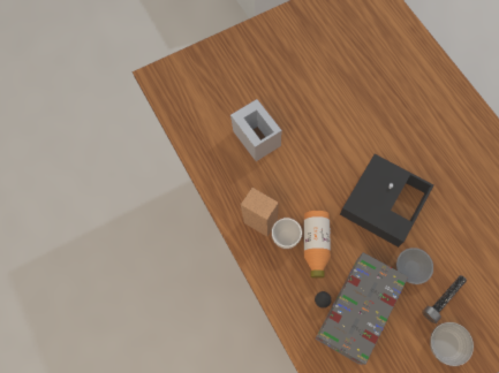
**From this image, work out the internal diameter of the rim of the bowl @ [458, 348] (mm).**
86 millimeters

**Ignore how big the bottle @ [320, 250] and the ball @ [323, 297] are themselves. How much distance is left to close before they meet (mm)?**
30 millimeters

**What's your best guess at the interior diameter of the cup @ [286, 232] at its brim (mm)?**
61 millimeters

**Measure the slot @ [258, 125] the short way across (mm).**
37 millimeters

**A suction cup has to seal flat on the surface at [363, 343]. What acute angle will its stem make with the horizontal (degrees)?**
90°

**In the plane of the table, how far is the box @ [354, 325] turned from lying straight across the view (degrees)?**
59°

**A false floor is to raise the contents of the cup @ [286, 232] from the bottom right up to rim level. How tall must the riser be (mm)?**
45 millimeters

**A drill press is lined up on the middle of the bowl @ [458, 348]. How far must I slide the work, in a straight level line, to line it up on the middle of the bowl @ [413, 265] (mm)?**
178 millimeters

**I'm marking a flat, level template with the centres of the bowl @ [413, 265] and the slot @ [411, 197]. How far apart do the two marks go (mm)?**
153 millimeters

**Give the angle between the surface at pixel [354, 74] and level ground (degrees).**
0°

